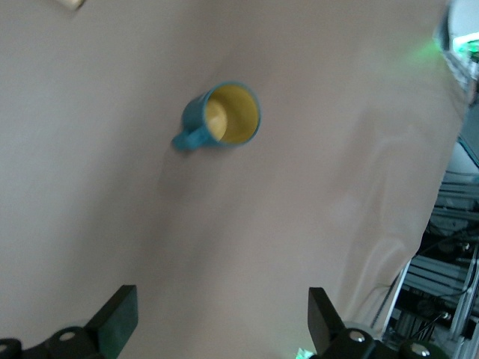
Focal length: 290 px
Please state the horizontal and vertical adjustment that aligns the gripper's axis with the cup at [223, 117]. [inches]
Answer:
left: 0.8 inches; up: 5.4 inches
